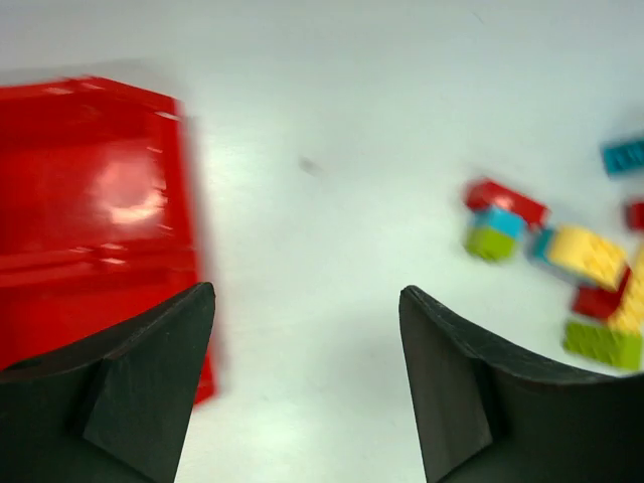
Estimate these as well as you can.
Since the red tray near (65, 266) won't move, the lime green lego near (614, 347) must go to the left in the image to meet it.
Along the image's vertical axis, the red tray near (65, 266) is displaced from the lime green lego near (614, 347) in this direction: up.
